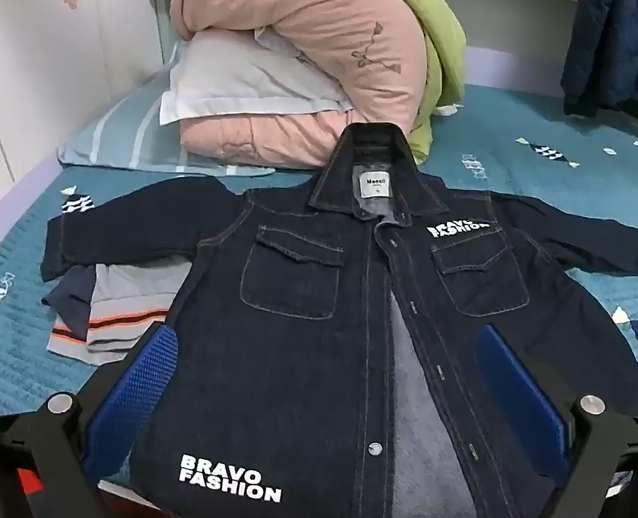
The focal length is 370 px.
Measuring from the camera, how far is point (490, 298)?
44.7 centimetres

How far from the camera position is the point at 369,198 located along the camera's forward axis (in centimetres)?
60.8

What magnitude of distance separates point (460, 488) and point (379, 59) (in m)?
0.612

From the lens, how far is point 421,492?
284mm

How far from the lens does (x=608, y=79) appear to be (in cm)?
69.2

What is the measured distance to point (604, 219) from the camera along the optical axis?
0.572 m

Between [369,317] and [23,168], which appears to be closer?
[369,317]

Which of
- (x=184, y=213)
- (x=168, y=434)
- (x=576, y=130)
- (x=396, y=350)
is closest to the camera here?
(x=168, y=434)

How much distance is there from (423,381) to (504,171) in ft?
1.711

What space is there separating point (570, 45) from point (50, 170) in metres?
1.340

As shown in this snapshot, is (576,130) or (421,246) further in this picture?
(576,130)

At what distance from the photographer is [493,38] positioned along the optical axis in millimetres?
964

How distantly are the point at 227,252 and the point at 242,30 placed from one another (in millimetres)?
451

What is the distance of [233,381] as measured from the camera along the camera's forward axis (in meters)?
0.364

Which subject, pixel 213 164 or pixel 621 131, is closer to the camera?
pixel 213 164

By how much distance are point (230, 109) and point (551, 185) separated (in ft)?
2.144

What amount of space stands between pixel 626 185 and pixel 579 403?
3.005 feet

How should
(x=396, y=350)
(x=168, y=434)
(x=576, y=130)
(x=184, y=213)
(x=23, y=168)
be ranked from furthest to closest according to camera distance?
1. (x=576, y=130)
2. (x=23, y=168)
3. (x=184, y=213)
4. (x=396, y=350)
5. (x=168, y=434)

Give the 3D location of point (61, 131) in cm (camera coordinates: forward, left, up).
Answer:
(65.3, 58.1, 26.6)

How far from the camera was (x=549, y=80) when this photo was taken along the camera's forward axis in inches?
40.25

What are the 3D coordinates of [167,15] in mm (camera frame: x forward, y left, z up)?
(950, 504, 777)

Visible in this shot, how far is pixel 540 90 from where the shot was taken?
1.052 m

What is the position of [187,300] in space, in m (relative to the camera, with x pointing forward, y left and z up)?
(0.395, 0.145, -0.048)
